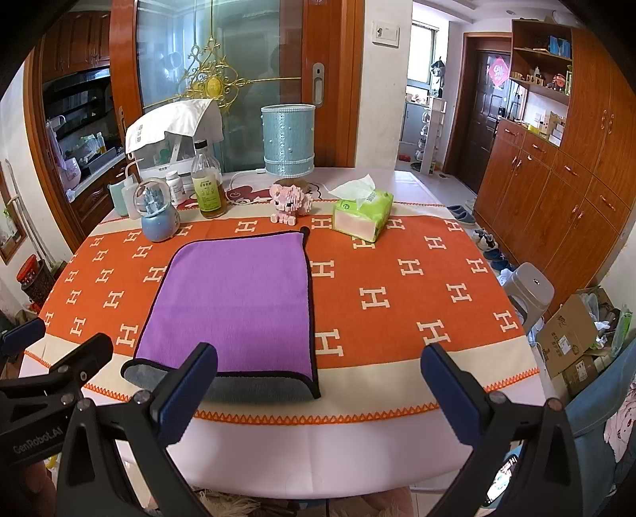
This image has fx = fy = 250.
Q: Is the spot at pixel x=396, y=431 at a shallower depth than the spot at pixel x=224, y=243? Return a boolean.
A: True
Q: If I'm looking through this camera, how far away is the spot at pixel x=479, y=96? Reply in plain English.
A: Maybe 1894 mm.
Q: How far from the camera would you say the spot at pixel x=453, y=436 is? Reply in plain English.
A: It's about 230 mm away.
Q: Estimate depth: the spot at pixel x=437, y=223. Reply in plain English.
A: Maybe 566 mm.
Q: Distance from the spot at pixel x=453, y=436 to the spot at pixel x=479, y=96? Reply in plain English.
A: I get 3436 mm.
